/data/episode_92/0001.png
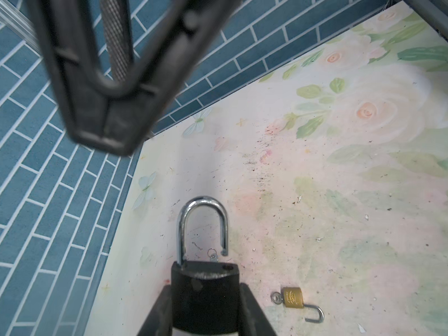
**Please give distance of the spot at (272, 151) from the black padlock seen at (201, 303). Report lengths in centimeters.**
31.6 cm

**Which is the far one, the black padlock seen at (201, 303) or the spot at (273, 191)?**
the spot at (273, 191)

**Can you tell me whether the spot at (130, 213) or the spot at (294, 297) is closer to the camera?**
the spot at (294, 297)

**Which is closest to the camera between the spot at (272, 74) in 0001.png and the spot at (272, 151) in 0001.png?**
the spot at (272, 151) in 0001.png

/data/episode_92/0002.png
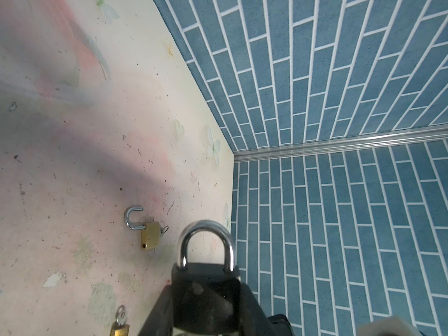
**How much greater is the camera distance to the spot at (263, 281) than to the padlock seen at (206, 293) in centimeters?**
53.9 cm

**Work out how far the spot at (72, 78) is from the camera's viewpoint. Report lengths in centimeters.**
18.1 cm

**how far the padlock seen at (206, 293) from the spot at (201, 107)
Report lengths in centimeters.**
45.6 cm

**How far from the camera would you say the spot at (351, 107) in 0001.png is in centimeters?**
33.5 cm

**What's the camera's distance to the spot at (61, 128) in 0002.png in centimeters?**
16.5 cm

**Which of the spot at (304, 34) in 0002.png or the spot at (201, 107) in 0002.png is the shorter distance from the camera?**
the spot at (304, 34) in 0002.png

